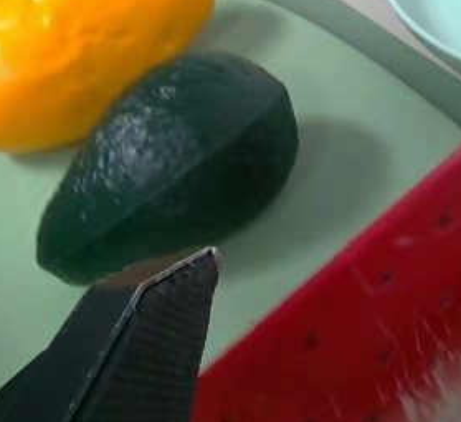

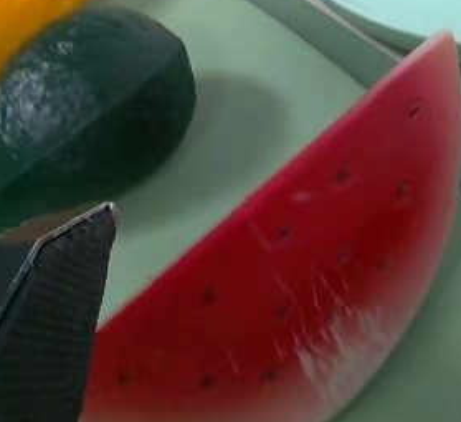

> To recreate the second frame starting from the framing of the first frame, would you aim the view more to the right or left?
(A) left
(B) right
(B) right
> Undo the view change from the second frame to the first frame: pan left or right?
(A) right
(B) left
(A) right
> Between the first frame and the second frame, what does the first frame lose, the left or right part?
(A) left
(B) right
(B) right
